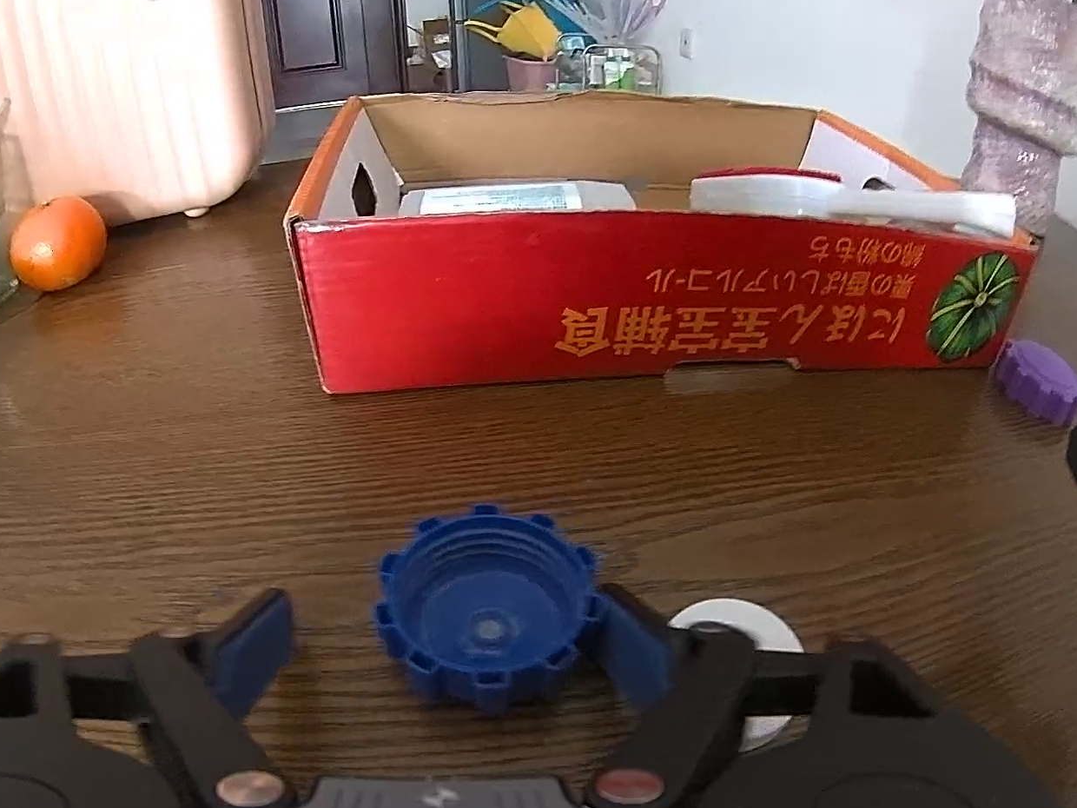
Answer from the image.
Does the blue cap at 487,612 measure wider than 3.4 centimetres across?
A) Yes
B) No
A
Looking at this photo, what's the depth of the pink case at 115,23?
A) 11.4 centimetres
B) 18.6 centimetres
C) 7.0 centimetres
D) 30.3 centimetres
D
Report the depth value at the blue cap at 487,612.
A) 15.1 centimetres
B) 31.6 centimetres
A
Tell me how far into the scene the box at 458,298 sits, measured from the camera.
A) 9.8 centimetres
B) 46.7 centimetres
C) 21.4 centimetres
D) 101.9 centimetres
C
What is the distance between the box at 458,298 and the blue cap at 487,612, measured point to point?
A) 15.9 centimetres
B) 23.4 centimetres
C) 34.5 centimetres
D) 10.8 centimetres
D
